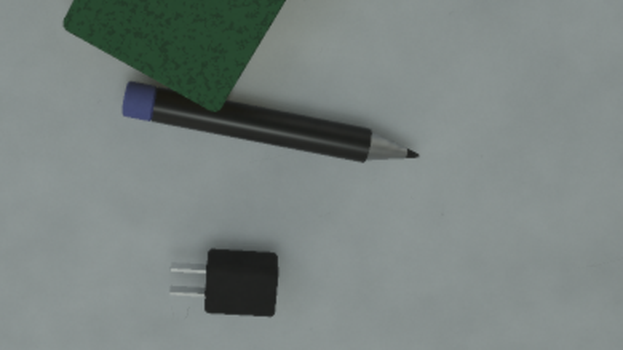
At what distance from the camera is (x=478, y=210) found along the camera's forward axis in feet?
1.417

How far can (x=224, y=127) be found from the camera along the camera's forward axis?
15.40 inches

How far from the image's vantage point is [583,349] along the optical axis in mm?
466

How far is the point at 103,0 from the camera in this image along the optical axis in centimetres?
34.6

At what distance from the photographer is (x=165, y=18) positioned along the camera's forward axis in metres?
0.350

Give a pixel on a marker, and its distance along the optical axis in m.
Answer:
(261, 125), 0.392 m

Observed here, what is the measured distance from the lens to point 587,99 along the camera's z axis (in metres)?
0.414

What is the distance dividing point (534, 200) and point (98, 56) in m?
0.214

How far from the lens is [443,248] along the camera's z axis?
17.27 inches

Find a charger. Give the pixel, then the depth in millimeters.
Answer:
(234, 282), 412 millimeters

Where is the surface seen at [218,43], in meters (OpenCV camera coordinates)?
(-0.037, -0.052, 0.355)

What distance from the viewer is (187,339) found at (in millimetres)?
449

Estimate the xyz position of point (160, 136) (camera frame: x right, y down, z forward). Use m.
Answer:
(-0.069, -0.018, 0.408)
